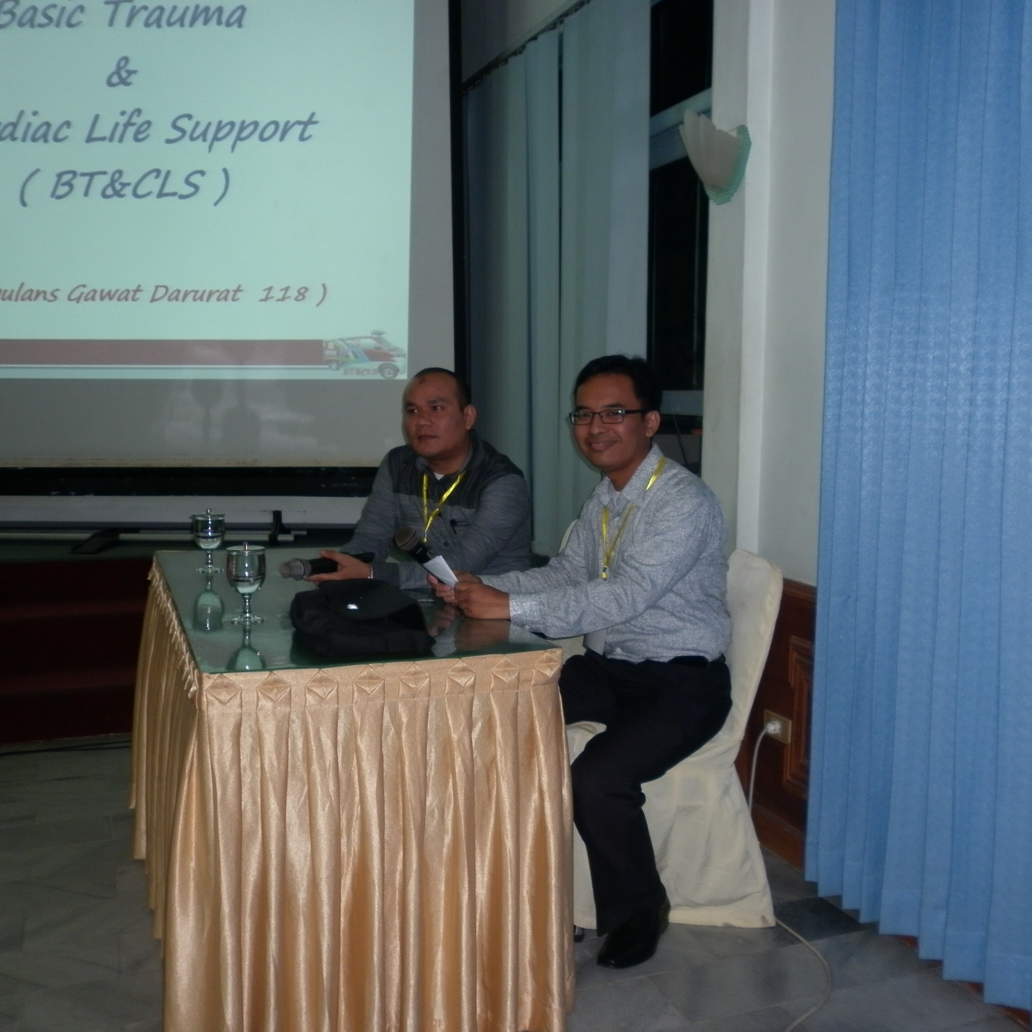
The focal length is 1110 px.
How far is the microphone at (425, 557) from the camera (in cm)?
249.0
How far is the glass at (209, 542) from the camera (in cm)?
300.9
